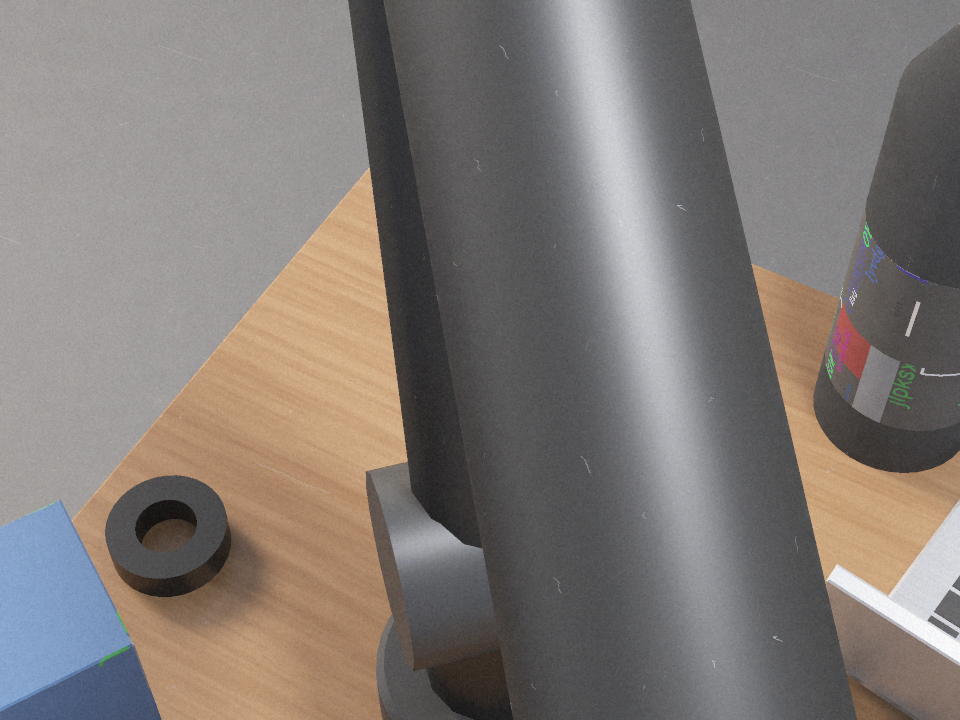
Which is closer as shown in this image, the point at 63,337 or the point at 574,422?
the point at 574,422

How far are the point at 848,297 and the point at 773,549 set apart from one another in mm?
538

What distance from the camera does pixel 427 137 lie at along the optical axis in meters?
0.331

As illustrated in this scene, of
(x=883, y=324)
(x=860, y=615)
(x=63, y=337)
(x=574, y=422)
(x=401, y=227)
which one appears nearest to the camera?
(x=574, y=422)

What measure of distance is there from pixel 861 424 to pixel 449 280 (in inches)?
22.45

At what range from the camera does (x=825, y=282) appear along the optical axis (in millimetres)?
1970

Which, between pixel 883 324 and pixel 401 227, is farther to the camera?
pixel 883 324

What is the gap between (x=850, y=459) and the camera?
878 millimetres

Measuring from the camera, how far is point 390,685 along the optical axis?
0.757 m

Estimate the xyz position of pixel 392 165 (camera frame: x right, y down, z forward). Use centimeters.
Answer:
(-3.0, -6.6, 53.9)

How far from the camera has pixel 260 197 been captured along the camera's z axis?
2059 mm

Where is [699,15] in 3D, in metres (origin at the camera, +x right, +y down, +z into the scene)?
(0.313, -0.491, 2.276)

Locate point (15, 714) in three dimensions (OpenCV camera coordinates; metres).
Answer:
(-0.163, 0.125, 0.561)

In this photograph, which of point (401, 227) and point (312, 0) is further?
point (312, 0)

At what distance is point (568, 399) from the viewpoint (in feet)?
0.990

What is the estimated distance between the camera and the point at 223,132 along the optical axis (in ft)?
6.993

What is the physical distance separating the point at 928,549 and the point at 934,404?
76 millimetres

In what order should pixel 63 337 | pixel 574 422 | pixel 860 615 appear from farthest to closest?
1. pixel 63 337
2. pixel 860 615
3. pixel 574 422

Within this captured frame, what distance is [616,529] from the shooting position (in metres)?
0.294

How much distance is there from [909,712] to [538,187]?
55.0cm

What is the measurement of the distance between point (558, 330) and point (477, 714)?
468 mm

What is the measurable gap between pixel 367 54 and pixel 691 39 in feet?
0.669

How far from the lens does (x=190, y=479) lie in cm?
84.8
